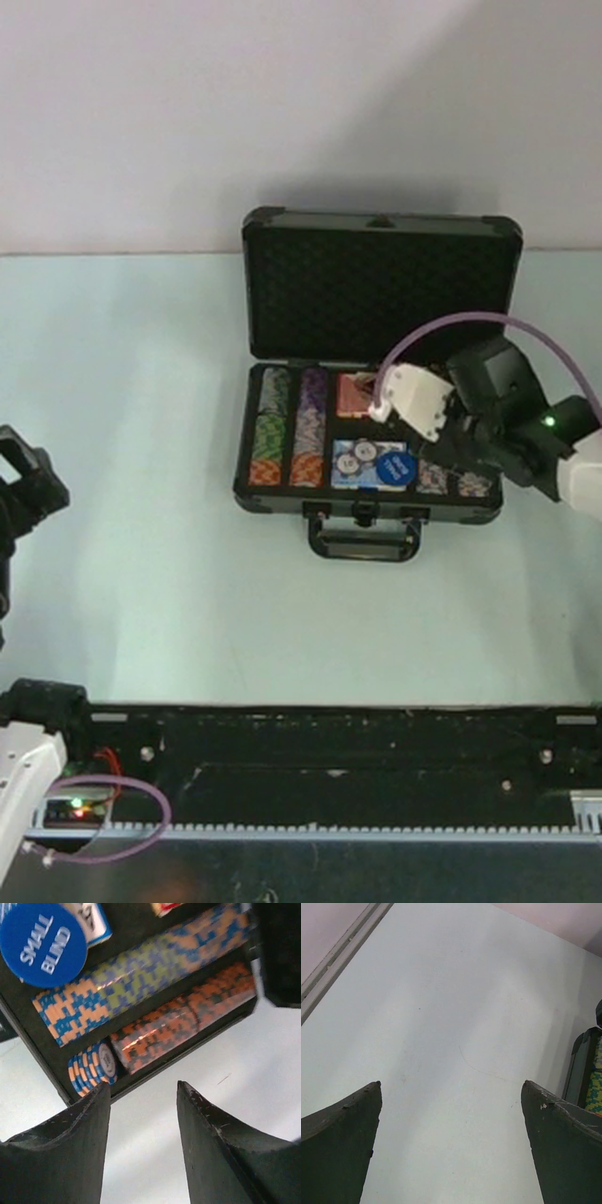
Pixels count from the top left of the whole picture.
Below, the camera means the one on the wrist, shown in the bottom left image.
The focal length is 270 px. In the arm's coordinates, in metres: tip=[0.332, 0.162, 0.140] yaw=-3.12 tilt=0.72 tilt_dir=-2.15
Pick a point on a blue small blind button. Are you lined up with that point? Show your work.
Blue small blind button: pixel (42, 944)
Where the gripper would land if it went straight down: (101, 1050)
Offset right in the picture ~ -0.039 m
Offset up in the picture ~ 0.076 m
Picture right, in the arm's axes = (cos(yaw), sin(yaw)) = (cos(-3.12), sin(-3.12)) = (-1.000, -0.022)
Picture up, in the arm's axes = (-sin(yaw), cos(yaw)) = (0.022, -1.000)
Move = offset right * picture right + offset up * picture up = -0.039 * (-1.000, -0.022) + 0.076 * (0.022, -1.000) = (0.041, -0.075) m
Target = tip + move = (0.332, 0.162) + (0.041, -0.075) = (0.373, 0.087) m
Length of the move = sqrt(0.041**2 + (-0.075)**2) = 0.085 m
Lined up (within 0.02 m)? 0.085 >= 0.02, so no
